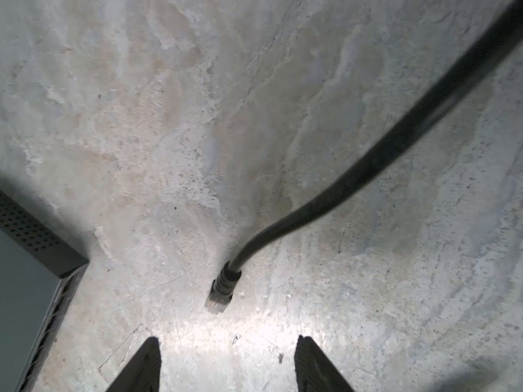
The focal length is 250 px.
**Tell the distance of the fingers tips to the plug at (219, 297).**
Close to 55 mm.

